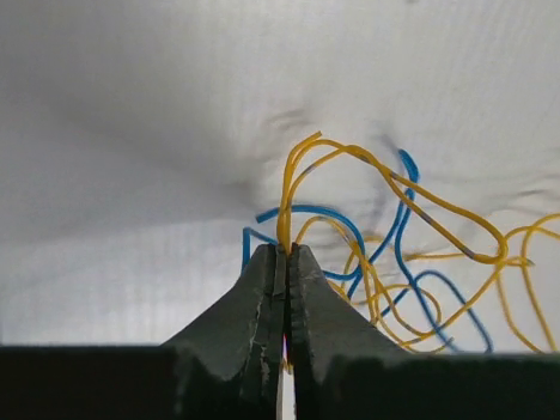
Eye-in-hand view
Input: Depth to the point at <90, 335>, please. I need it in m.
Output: About 0.173 metres.
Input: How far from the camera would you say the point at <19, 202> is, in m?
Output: It's 0.142 metres away.
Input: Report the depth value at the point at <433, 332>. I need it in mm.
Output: About 241 millimetres from the camera.
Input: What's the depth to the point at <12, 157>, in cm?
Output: About 13.5 centimetres.
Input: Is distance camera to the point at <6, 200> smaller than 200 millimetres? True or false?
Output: true
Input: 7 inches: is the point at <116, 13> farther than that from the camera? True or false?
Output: false
